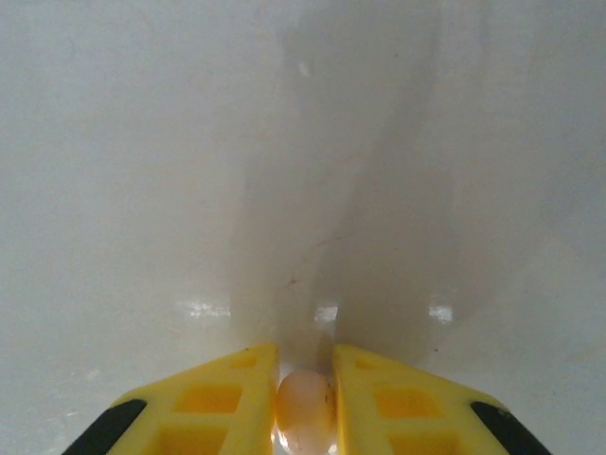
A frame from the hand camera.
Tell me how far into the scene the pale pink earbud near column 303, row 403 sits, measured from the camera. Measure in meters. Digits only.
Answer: 0.085
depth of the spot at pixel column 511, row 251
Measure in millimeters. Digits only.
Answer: 79
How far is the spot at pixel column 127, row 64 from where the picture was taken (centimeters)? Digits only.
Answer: 7.3
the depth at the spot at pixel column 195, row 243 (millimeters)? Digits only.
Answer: 86
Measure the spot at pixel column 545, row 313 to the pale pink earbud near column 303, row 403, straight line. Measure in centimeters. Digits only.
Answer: 5.9
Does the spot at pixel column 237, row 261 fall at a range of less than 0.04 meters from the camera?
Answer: no
